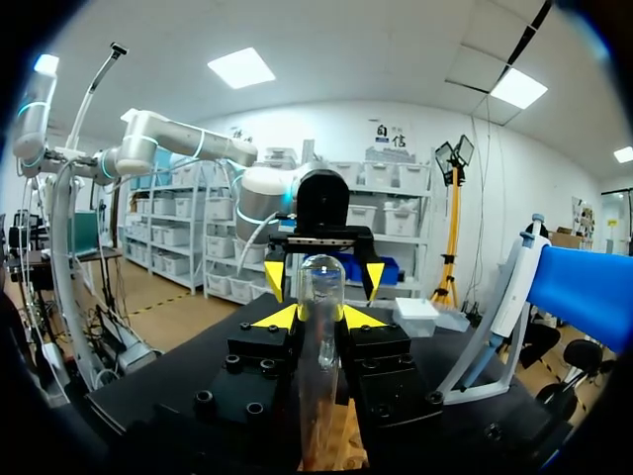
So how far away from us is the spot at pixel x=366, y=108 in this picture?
about 7.3 feet
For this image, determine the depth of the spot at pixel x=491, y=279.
about 6.1 feet
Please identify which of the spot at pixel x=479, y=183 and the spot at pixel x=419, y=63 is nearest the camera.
the spot at pixel x=419, y=63
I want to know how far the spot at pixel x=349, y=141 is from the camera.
about 7.5 feet
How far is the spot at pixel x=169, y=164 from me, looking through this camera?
about 9.0 feet
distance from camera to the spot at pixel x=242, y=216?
about 1.4 feet
